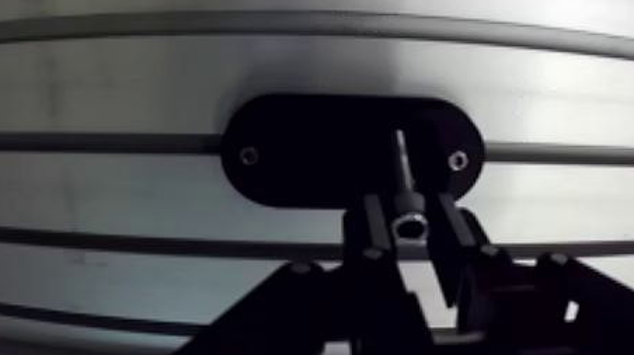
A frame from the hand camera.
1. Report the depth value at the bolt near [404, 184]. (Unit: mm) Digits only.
181
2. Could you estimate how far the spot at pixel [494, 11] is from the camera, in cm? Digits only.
19.2
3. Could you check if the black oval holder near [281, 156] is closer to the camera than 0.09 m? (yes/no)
no
